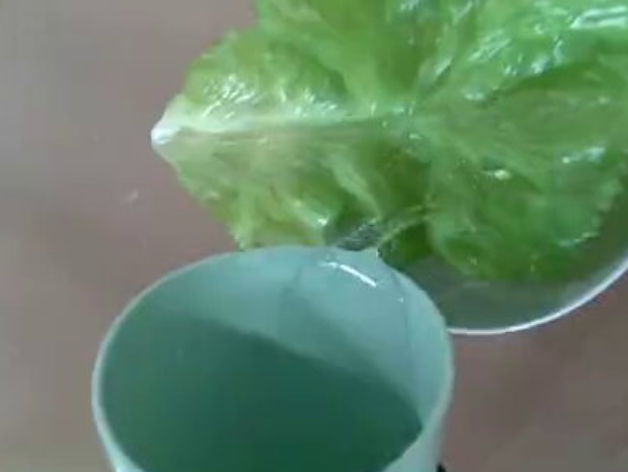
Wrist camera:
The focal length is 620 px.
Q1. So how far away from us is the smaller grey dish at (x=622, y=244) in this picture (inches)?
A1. 5.8 in from the camera.

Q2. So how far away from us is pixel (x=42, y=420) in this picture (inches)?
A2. 16.8 in from the camera.

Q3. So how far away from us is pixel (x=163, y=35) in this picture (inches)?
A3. 12.3 in from the camera.

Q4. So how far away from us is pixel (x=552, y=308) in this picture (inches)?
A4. 6.2 in from the camera.

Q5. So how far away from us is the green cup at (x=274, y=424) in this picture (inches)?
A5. 6.3 in from the camera.

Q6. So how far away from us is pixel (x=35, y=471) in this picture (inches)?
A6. 17.3 in from the camera.

